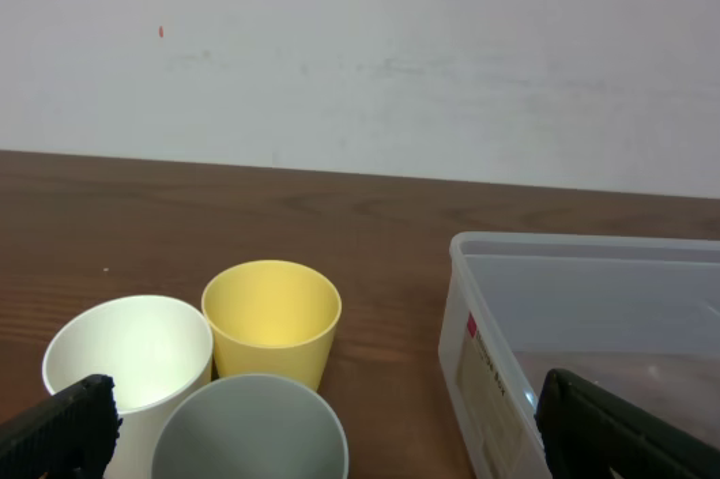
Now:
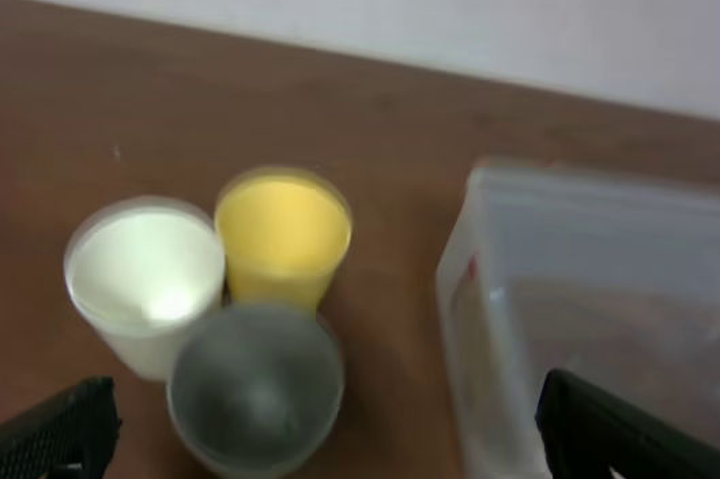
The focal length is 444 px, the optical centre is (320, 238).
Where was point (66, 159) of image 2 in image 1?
[54, 277]
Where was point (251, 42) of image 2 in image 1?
[235, 172]
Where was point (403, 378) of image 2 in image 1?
[420, 467]
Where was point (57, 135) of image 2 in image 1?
[48, 257]
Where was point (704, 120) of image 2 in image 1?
[661, 202]
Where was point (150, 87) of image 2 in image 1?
[141, 213]
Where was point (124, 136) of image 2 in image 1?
[114, 254]
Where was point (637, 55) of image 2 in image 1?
[583, 150]
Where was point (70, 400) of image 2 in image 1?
on the gripper
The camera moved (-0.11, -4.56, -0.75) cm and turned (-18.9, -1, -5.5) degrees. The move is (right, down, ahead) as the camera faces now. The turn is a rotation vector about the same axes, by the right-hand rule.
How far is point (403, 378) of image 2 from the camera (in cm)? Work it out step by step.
In image 1: (420, 467)
Lens distortion: small
Corrected for the turn = (420, 467) rotated by (18.9, 1, 5.5) degrees = (404, 312)
Shift in y = 312 - 378 = -66 px
Pixels from centre = 312 - 238 = 74 px
Depth = (focal length · move down - pixels from centre · move ahead) / shift = (444 · (-4.56) - 74 · (-0.75)) / (-66) = (-2024.64 - (-55.5)) / (-66) = -1969.14 / (-66) = 29.8 cm
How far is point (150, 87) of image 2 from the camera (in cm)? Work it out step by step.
In image 1: (141, 213)
Lens distortion: small
Corrected for the turn = (141, 213) rotated by (18.9, 1, 5.5) degrees = (146, 40)
Shift in y = 40 - 87 = -47 px
Pixels from centre = 40 - 238 = -198 px
Depth = (focal length · move down - pixels from centre · move ahead) / shift = (444 · (-4.56) - (-198) · (-0.75)) / (-47) = (-2024.64 - 148.5) / (-47) = -2173.14 / (-47) = 46.2 cm
